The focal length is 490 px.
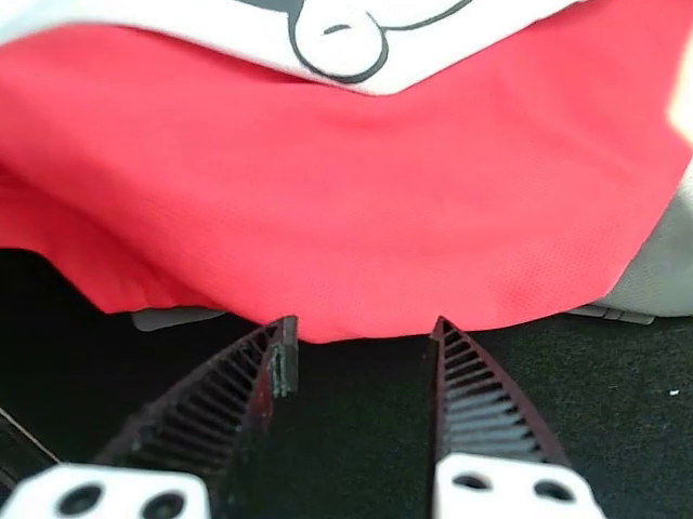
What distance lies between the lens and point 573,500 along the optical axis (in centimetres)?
7.5

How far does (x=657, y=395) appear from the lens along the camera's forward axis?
199 millimetres

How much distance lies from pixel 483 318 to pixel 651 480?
0.110 meters

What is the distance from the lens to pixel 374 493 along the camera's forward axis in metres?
0.216

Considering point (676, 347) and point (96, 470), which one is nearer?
point (96, 470)

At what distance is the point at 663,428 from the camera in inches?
7.99

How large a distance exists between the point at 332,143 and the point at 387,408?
0.111 meters

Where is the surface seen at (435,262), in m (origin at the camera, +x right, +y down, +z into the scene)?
(0.037, 0.004, 0.181)

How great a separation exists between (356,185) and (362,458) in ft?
0.390

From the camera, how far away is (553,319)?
193 millimetres

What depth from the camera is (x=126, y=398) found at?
0.697 feet

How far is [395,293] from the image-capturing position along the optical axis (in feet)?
0.590

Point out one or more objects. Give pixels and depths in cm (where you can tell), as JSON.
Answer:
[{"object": "white shirt", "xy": [324, 27]}, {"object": "red shirt", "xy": [357, 183], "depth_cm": 17.6}]

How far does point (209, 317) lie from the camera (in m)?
0.203

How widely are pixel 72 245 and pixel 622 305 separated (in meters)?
0.210

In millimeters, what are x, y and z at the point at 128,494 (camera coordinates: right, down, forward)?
(-29, 35, 71)

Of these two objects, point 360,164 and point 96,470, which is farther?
point 360,164

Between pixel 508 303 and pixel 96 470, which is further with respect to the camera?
pixel 508 303
